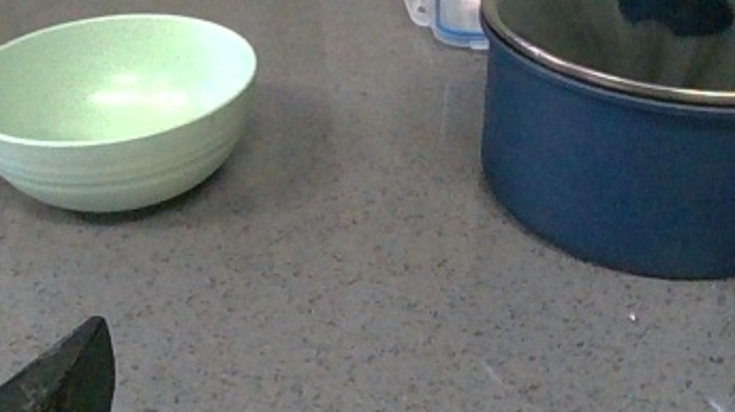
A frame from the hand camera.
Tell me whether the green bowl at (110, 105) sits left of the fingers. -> Yes
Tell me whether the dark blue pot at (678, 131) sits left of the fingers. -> No
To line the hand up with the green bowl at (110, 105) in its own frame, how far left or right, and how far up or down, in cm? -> Left: 14.5 cm, then down: 12.7 cm
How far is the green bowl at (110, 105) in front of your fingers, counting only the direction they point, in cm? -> About 31.0 cm
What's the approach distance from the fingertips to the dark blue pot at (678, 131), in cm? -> About 18.5 cm
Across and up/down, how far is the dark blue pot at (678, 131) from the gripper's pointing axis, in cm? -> Right: 9.7 cm, then down: 7.3 cm
